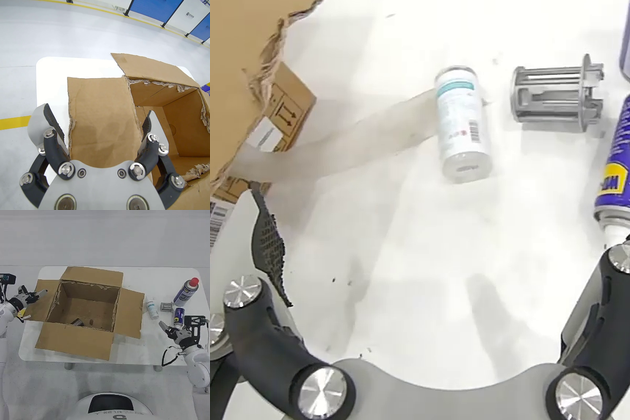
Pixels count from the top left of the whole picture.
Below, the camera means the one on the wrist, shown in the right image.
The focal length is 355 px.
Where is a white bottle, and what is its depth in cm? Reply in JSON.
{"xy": [463, 124], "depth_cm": 27.9}
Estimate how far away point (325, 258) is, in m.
0.297
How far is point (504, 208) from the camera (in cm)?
27.3
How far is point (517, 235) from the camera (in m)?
0.261
